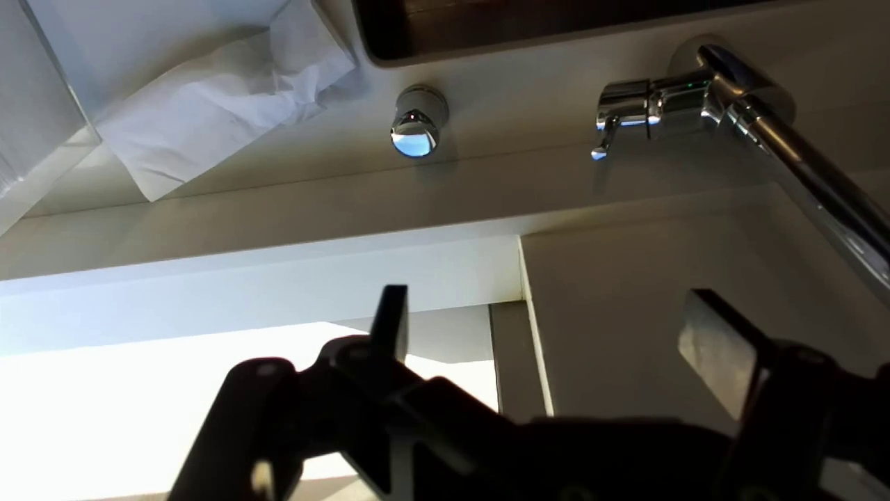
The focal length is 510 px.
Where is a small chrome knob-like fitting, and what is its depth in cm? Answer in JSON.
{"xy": [421, 105], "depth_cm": 42.6}
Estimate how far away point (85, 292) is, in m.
0.47
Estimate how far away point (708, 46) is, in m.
0.41
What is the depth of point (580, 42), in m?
0.42
